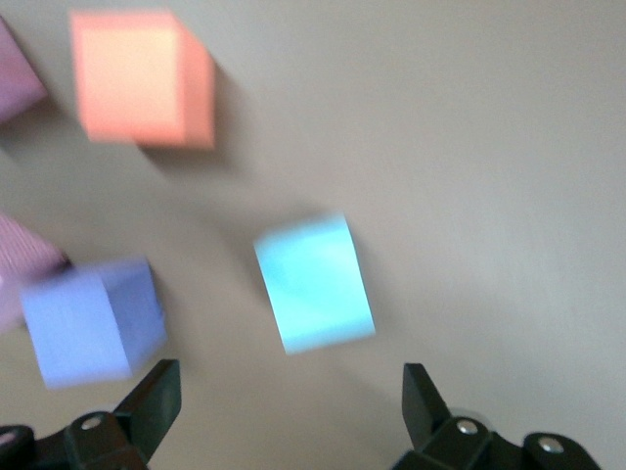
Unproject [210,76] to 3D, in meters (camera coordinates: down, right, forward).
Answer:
(-0.115, -0.074, 0.267)

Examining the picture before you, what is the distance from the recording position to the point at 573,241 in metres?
0.282

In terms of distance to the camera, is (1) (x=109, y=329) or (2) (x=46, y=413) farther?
(2) (x=46, y=413)

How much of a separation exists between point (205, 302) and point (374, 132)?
0.182 m

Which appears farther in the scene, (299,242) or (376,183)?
(376,183)

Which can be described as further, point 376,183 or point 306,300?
point 376,183

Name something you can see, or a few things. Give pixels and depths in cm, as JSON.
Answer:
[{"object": "light blue block", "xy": [313, 285], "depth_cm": 23.2}]

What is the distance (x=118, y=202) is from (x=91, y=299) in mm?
83

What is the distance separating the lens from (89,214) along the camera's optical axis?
29.0 cm

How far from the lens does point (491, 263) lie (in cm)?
28.6

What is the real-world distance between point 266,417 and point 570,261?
269mm

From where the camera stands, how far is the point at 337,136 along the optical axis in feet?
0.902

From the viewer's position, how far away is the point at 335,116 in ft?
0.895

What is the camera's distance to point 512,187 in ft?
0.908

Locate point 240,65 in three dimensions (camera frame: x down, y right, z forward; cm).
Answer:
(-12.4, -5.4, 26.9)

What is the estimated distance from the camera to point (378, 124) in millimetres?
273

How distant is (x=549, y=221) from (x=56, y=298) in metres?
0.346

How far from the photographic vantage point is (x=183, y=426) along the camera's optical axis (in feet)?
1.039
